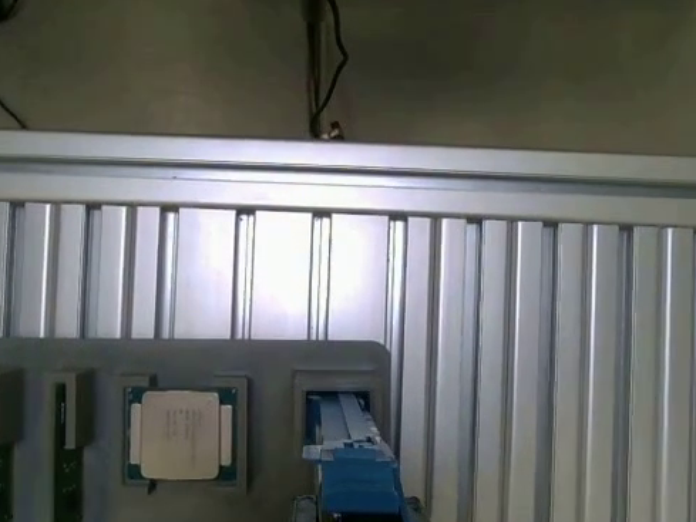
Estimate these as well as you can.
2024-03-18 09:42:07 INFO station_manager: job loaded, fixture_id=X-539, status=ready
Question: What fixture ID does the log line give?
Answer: The fixture ID is X-539.

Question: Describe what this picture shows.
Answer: A blue gripper reaches into a slot in a dark grey tray holding a computer processor and other parts, on a grooved metal table.

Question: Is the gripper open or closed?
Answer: The gripper looks closed, with its blue parts together at the slot in the grey tray.

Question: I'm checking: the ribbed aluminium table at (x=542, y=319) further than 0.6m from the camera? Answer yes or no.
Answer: No

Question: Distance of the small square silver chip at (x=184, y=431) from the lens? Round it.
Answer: About 0.26m.

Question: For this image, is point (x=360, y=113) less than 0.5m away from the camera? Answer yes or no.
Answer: No

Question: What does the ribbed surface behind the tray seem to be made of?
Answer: Silvery metal, probably aluminium

